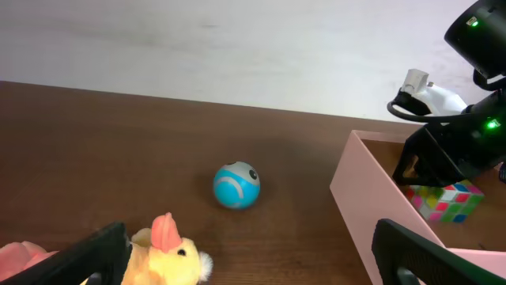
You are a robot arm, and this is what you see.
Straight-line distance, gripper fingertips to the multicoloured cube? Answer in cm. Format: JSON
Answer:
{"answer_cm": 36.3}
